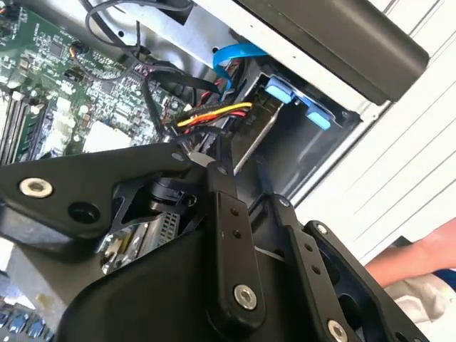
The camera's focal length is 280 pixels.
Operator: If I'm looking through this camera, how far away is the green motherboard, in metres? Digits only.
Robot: 0.319
